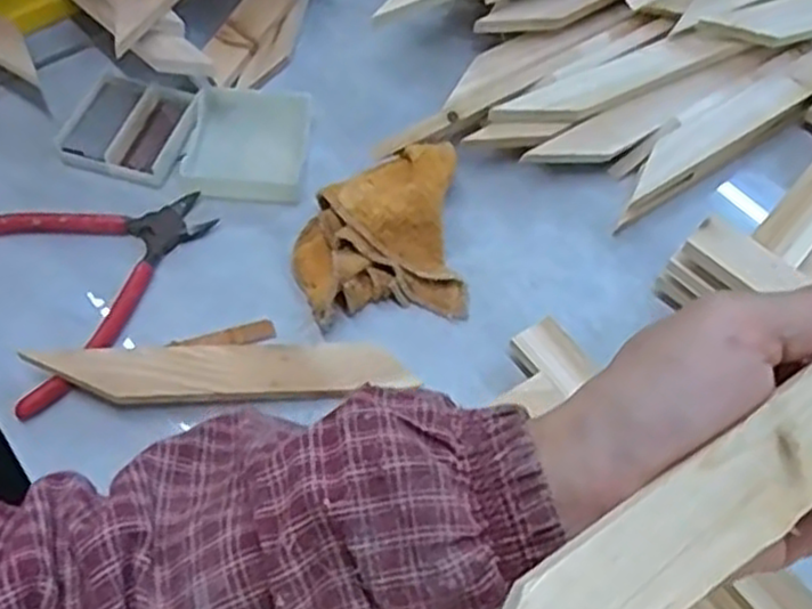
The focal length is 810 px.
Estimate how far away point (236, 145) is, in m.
0.498
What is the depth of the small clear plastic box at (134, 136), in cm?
50.2
